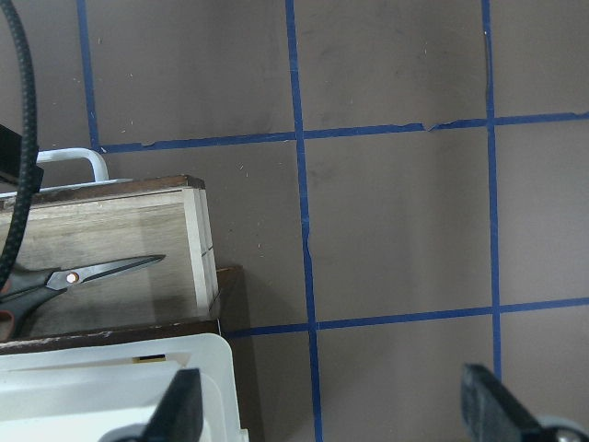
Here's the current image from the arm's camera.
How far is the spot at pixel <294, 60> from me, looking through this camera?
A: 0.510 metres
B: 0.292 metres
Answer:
A
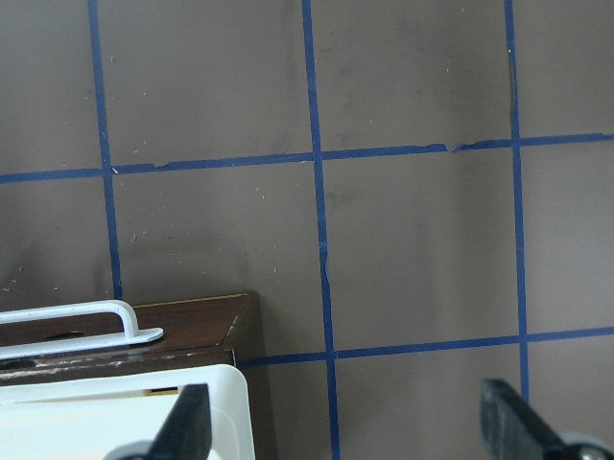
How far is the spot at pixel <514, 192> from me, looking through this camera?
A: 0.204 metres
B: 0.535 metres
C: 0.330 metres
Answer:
B
